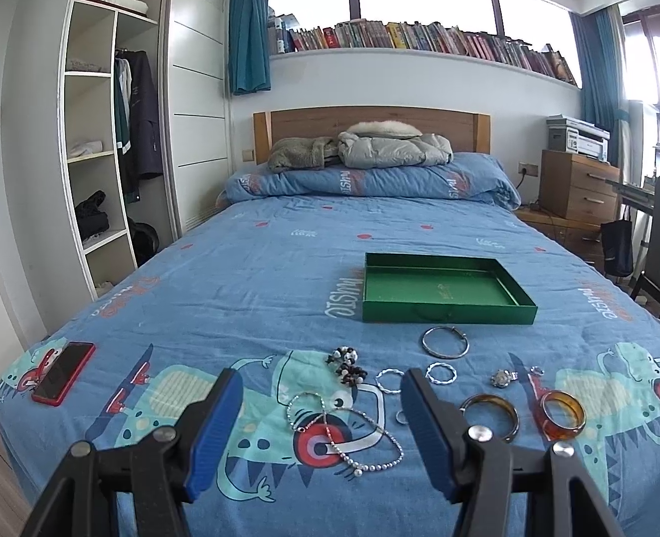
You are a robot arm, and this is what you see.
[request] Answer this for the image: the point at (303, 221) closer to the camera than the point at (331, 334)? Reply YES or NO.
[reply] NO
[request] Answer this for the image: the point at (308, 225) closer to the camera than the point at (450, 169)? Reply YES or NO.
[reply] YES
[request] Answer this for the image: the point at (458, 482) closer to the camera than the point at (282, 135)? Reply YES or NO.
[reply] YES
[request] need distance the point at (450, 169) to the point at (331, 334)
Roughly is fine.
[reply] 134 cm
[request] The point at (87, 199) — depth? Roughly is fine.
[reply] 103 cm
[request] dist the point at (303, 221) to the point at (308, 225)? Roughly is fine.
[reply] 5 cm
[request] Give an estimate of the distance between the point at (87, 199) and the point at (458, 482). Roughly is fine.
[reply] 152 cm
